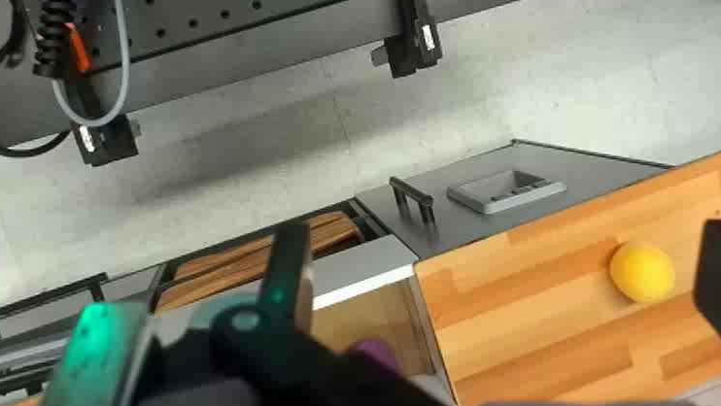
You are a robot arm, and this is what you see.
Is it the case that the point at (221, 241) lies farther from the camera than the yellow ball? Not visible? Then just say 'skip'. Yes
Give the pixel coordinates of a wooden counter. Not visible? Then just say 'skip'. (534, 327)
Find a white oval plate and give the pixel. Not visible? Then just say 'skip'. skip
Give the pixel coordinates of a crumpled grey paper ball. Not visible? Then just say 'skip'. skip
